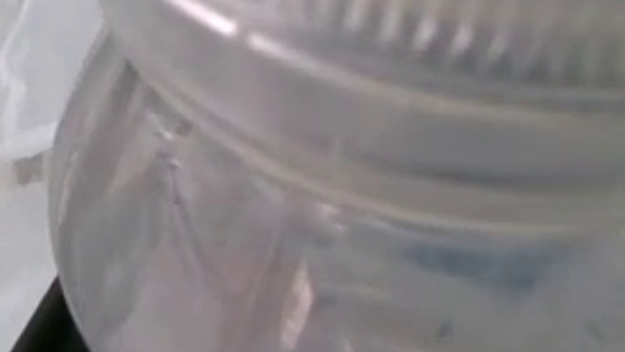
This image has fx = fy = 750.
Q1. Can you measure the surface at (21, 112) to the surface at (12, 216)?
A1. 1.2 inches

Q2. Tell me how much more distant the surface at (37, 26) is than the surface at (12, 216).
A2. 1.2 inches

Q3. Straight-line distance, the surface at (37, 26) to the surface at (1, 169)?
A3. 1.9 inches

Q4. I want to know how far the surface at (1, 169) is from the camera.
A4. 7.0 inches

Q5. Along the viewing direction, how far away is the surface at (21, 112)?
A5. 7.4 inches

